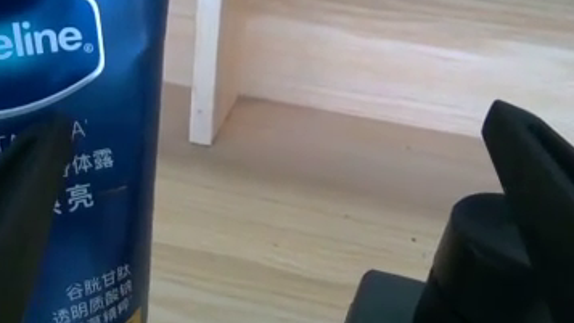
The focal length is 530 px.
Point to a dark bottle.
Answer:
(484, 280)

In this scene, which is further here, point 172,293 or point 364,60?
point 364,60

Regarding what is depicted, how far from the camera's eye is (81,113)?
0.384 ft

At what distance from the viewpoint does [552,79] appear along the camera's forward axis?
42.7 cm

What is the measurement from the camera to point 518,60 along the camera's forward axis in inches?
16.67

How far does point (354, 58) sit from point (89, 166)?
349 millimetres

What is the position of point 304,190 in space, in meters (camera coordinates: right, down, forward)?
(0.012, 0.020, 0.364)

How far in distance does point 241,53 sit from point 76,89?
1.144 ft

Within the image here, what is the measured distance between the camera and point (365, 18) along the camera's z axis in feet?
1.394

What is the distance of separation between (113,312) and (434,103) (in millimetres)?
367

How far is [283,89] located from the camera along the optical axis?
468 millimetres

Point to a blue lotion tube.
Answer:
[18,102]

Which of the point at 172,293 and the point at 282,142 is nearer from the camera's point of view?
the point at 172,293

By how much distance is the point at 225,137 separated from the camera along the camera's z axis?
410mm

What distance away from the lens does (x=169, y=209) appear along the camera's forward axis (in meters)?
0.328

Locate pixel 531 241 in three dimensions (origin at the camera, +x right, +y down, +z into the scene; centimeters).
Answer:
(4.8, 1.6, 10.9)

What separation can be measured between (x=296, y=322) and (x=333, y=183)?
0.126 m

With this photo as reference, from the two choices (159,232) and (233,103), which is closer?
(159,232)

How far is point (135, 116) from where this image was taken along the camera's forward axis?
125mm
